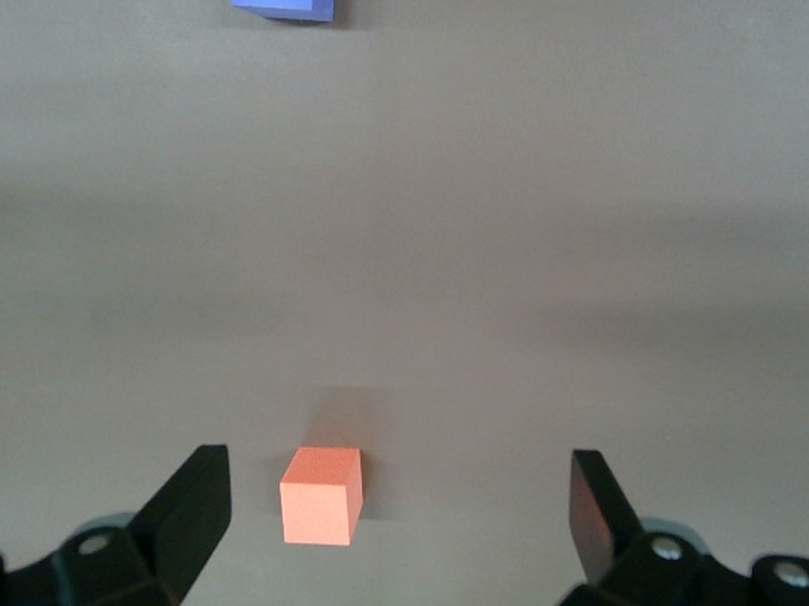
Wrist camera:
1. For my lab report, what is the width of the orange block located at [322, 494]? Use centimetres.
Approximately 7.7 centimetres.
